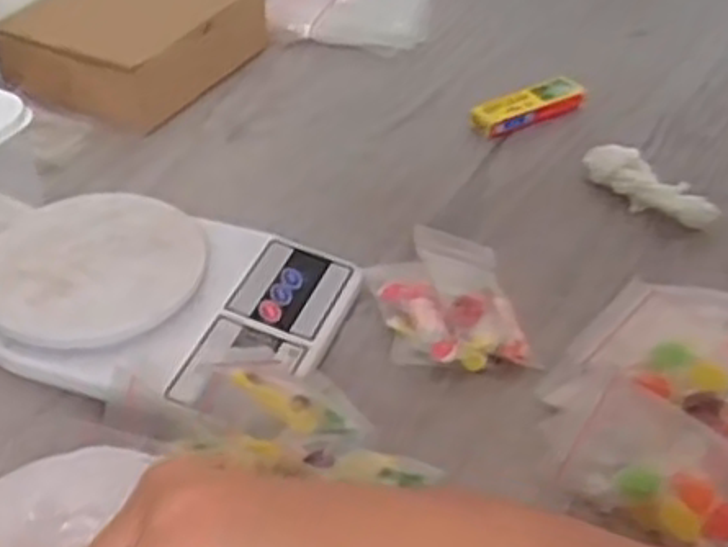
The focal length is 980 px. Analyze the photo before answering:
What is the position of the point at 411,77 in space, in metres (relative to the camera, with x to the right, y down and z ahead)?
(0.036, -0.154, 0.791)

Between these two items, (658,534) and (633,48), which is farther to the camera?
(633,48)

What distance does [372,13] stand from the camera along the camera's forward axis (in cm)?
83.7

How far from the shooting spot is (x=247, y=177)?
2.287ft

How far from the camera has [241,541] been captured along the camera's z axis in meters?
0.207

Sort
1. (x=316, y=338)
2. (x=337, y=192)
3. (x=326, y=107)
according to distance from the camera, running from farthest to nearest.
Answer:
(x=326, y=107) > (x=337, y=192) > (x=316, y=338)

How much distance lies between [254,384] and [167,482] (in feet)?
0.849

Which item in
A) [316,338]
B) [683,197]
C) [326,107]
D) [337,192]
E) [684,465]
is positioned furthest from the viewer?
[326,107]

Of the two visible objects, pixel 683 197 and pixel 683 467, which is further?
pixel 683 197

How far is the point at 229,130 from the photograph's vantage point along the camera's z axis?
0.744m

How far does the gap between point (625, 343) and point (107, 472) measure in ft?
0.957

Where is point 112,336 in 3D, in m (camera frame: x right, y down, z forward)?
(-0.137, 0.034, 0.521)

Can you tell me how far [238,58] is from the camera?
0.798 meters

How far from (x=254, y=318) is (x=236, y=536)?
1.133 feet

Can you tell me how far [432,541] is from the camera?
229 millimetres

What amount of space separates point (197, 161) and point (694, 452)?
40.0cm

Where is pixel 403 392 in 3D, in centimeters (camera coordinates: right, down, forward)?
(2.0, 6.3, 52.3)

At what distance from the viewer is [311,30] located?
2.721 feet

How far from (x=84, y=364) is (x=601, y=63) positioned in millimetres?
461

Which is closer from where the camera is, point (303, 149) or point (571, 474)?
point (571, 474)

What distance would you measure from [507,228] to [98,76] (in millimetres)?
333

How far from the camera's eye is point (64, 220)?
0.594 meters

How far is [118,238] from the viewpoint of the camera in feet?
1.908
